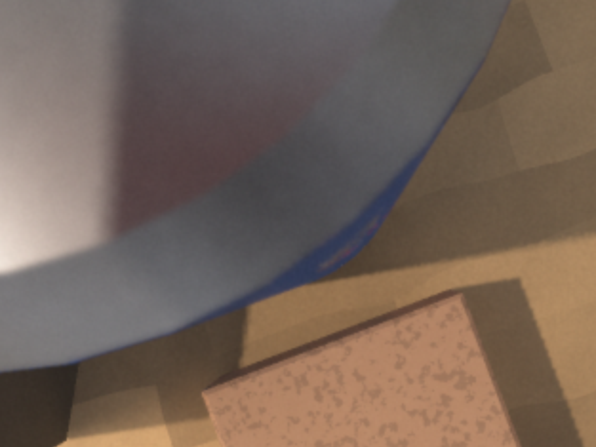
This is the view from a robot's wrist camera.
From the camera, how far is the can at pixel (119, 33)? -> Roughly 3.5 cm.
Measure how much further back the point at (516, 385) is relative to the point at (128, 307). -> Roughly 12.7 cm.
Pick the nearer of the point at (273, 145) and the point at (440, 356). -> The point at (273, 145).
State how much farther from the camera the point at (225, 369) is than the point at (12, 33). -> Roughly 13.3 cm.
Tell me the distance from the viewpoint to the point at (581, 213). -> Roughly 16.5 cm.
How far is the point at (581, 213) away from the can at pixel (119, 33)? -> Roughly 14.4 cm.
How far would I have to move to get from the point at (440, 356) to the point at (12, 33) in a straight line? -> Roughly 11.7 cm.
